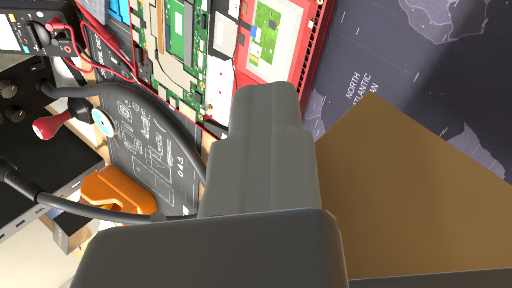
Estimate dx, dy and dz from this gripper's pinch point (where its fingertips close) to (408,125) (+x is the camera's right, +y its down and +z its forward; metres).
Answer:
(0.054, 0.001, 0.022)

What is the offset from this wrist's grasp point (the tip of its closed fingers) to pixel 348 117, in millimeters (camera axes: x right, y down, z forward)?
(30, -1, 19)

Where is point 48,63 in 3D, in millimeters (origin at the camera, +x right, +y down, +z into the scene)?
(-313, -122, 709)

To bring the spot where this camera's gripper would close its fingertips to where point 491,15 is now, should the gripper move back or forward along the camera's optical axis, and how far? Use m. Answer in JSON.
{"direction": "forward", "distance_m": 0.106}

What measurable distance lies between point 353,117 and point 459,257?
2.40 inches

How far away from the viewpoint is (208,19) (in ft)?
1.323

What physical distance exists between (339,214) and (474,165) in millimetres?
60

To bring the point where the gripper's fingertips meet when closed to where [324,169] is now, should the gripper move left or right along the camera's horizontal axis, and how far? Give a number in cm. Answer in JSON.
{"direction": "right", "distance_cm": 1.9}

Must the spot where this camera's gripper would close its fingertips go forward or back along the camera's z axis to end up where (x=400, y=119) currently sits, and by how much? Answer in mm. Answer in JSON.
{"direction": "forward", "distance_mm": 23}

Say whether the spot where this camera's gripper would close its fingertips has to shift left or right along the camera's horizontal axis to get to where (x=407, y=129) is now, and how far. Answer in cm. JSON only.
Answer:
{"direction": "right", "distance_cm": 5.3}

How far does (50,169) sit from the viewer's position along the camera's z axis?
2.558ft

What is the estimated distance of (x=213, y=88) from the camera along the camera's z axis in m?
0.457

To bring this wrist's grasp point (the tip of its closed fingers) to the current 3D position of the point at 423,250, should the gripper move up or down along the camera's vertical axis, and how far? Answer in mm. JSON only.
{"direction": "down", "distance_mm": 42}

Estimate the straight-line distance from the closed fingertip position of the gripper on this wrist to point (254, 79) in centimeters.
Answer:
25.7

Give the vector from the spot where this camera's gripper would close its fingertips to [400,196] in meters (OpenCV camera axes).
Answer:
(0.044, 0.026, 0.000)

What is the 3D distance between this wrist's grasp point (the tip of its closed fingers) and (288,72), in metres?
0.226

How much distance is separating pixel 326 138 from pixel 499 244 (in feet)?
0.217

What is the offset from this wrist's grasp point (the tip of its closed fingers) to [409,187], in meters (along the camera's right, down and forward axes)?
(0.048, 0.023, 0.003)

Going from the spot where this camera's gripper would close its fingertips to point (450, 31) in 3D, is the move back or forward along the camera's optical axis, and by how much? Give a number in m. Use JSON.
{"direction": "forward", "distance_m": 0.127}

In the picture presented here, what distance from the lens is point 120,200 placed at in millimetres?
723
